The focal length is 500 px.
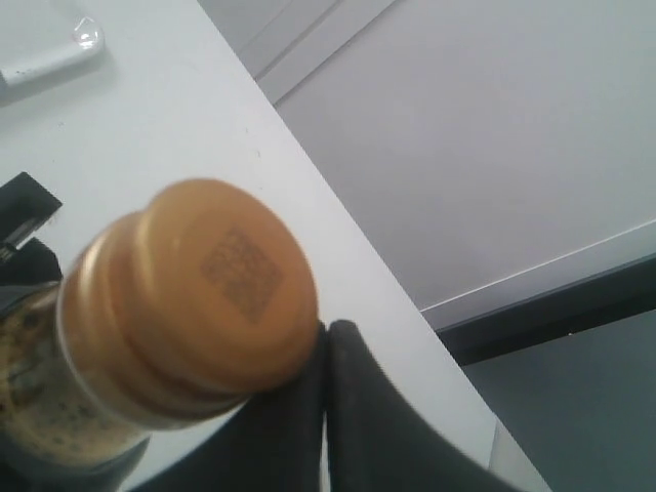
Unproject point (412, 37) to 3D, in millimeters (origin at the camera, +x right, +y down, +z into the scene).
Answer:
(151, -327, 884)

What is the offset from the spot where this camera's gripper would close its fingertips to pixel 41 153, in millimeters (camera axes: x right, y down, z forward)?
(-186, -79, 215)

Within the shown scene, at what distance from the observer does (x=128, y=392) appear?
0.084 meters

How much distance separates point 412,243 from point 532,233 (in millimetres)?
237

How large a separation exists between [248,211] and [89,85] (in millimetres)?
347

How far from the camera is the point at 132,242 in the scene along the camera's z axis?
0.085 metres

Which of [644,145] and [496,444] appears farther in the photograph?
[644,145]

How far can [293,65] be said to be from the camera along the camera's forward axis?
1.009 m

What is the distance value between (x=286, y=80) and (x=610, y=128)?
0.594 m

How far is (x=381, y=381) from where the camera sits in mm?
89

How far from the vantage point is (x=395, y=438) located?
71 mm

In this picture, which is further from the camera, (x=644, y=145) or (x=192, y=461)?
(x=644, y=145)

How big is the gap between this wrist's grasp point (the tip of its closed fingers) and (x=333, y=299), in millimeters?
360

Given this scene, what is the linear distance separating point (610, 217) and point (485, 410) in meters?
0.484

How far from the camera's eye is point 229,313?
0.280 feet

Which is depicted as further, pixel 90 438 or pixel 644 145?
pixel 644 145

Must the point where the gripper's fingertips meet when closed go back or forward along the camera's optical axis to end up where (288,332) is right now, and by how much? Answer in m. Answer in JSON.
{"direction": "back", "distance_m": 0.027}

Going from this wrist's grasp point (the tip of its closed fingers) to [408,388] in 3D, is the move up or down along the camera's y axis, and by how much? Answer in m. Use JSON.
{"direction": "down", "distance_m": 0.129}

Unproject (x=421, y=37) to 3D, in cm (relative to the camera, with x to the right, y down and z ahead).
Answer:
(16.5, -32.5, 87.8)

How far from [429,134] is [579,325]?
0.448 metres

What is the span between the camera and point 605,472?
2.815 ft

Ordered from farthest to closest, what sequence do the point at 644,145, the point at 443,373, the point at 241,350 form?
the point at 644,145 > the point at 443,373 > the point at 241,350

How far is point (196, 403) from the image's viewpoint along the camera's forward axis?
0.283ft

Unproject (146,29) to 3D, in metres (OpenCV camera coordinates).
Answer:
(-0.163, -0.178, 0.461)

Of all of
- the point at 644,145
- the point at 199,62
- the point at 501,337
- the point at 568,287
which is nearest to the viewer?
the point at 199,62

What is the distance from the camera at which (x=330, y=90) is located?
1.000m

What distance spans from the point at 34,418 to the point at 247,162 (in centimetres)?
39.1
